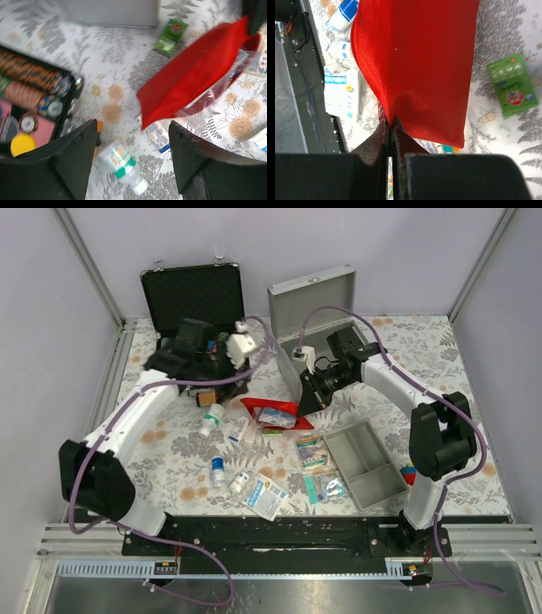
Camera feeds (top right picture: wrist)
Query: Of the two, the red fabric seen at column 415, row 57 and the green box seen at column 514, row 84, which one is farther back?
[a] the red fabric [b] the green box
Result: [b]
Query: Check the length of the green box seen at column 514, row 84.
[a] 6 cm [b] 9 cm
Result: [a]
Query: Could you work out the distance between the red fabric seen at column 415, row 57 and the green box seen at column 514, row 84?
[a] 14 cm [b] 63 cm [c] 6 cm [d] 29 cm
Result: [a]
